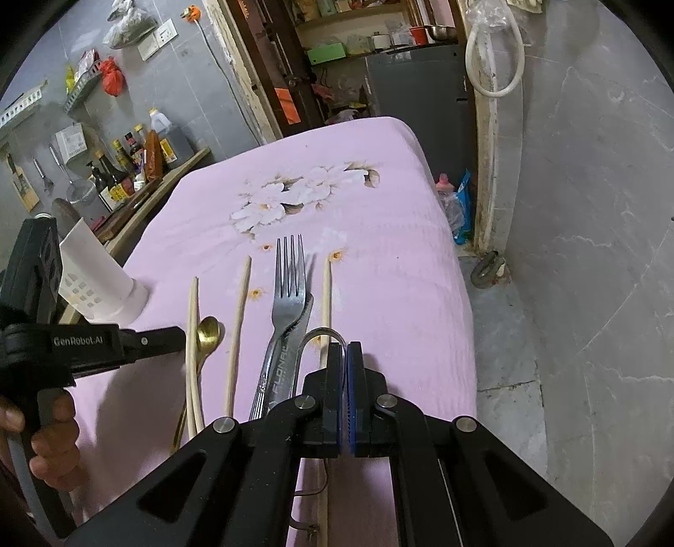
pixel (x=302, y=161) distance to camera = 14 inches
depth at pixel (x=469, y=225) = 41 inches
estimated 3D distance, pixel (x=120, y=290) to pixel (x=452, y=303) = 13 inches
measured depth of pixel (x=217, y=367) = 6 inches
